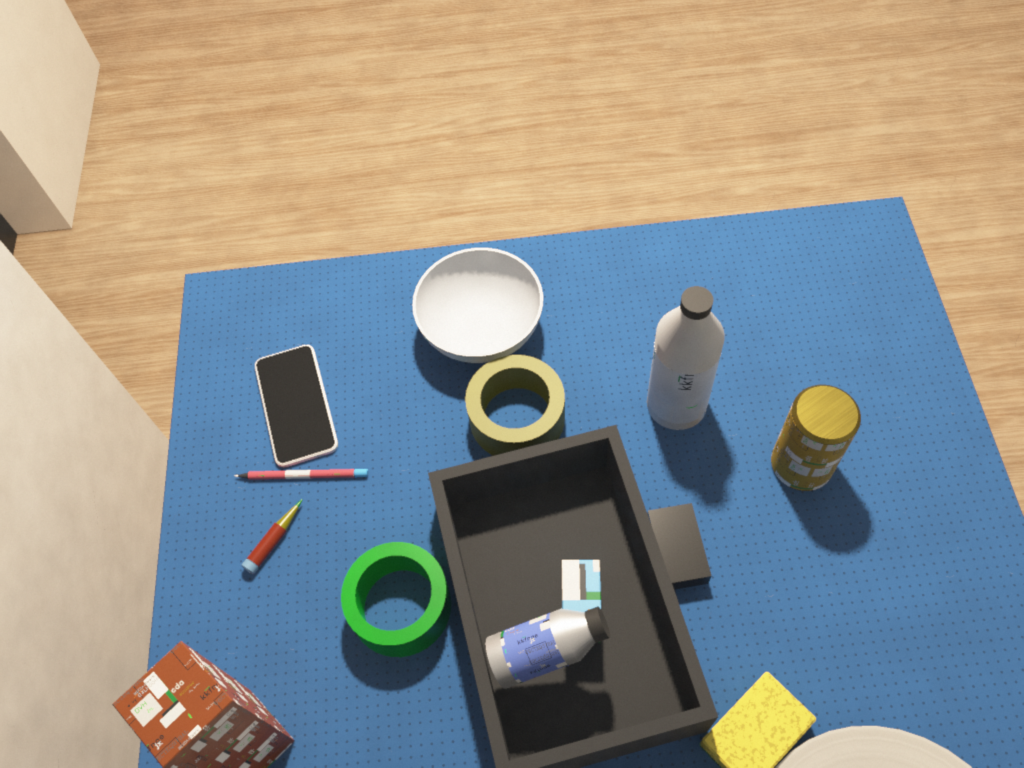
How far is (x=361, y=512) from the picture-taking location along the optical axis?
3.404ft

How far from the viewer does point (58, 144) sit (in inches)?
81.85

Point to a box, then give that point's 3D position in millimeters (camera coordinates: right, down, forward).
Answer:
(200,716), at (-245, 261, 751)

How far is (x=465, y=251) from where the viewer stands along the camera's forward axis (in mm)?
1129

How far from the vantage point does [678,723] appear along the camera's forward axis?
0.84 meters

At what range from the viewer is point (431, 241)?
2.03 metres

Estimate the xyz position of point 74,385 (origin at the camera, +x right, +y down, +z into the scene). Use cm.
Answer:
(-59.1, 0.2, 129.3)

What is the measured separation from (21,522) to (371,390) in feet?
1.44

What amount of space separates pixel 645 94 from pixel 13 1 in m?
1.35

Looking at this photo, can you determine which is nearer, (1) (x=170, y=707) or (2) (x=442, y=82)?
(1) (x=170, y=707)

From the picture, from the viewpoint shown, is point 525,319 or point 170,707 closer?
point 170,707

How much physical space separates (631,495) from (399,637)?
265mm

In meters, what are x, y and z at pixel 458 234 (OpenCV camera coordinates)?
(-0.114, -0.318, 2.035)

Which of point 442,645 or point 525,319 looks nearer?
point 442,645

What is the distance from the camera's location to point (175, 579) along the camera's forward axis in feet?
3.32

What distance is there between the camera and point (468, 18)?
236.3 centimetres

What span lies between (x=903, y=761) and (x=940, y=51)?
185.9cm

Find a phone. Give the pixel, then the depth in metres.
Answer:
[295,406], 1.097 metres

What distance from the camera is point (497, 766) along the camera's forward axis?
2.732 ft
